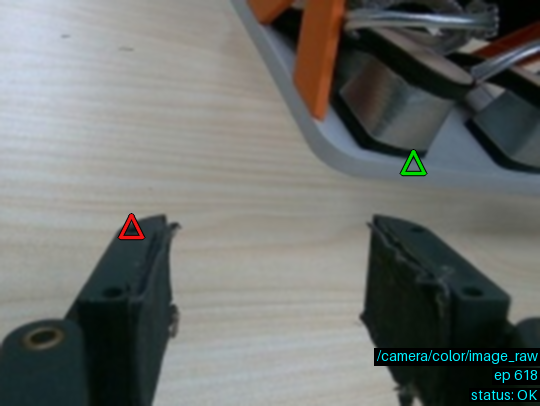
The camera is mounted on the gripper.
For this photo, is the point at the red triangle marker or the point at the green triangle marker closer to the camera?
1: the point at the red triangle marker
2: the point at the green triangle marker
1: the point at the red triangle marker
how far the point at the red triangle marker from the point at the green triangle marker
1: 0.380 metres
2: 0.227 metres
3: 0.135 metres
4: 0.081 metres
2: 0.227 metres
